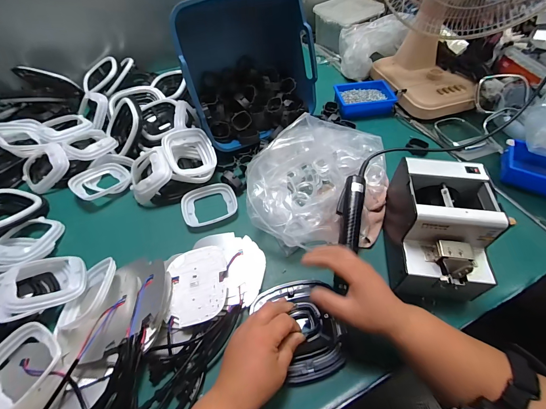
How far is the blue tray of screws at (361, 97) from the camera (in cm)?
77.4
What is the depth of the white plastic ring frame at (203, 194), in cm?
56.7
